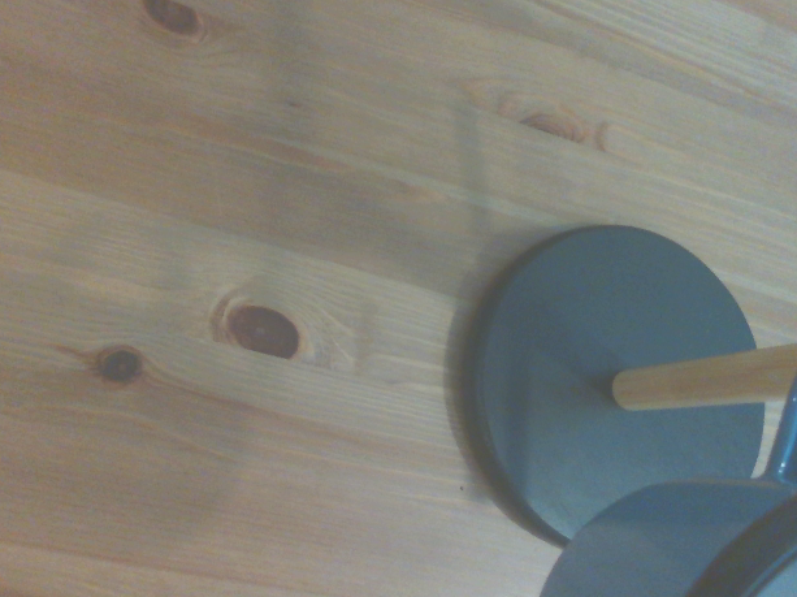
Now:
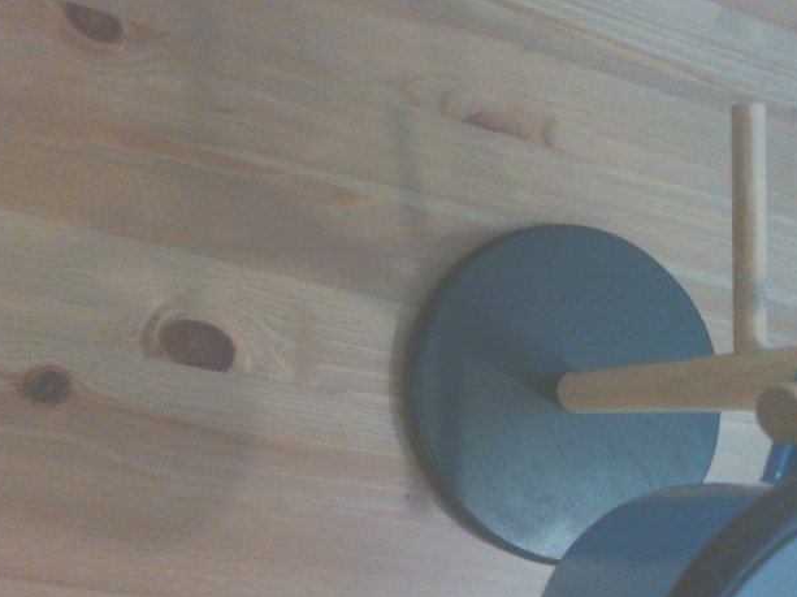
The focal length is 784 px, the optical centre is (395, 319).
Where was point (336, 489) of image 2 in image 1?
[394, 478]
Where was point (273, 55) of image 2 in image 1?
[341, 52]
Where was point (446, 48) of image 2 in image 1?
[505, 52]
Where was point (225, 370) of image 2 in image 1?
[289, 356]
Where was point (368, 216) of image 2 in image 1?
[428, 211]
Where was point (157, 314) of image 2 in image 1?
[226, 299]
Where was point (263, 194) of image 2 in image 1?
[329, 186]
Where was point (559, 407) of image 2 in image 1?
[614, 404]
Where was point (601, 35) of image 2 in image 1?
[652, 45]
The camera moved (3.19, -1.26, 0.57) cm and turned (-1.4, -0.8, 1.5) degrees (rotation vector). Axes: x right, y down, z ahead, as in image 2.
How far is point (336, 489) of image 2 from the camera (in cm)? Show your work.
Same point in image 1: (394, 478)
Lens distortion: small
With the camera's turn undone = (394, 478) rotated by (1.4, 0.8, -1.5) degrees = (409, 458)
Shift in x = 409 − 336 = 73 px
Pixels from centre = 409 − 395 = 14 px
Depth = (focal length × move right − pixels from centre × move ahead) ÷ shift = (784 × 3.19 − 14 × 0.57) ÷ 73 = (2500.96 − 7.98) ÷ 73 = 2492.98 ÷ 73 = 34.2 cm
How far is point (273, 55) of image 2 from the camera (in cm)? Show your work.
Same point in image 1: (341, 52)
Lens distortion: small
With the camera's turn undone = (341, 52) rotated by (1.4, 0.8, -1.5) degrees = (344, 32)
Shift in x = 344 − 273 = 71 px
Pixels from centre = 344 − 395 = -51 px
Depth = (focal length × move right − pixels from centre × move ahead) ÷ shift = (784 × 3.19 − (-51) × 0.57) ÷ 71 = (2500.96 − (-29.07)) ÷ 71 = 2530.03 ÷ 71 = 35.6 cm
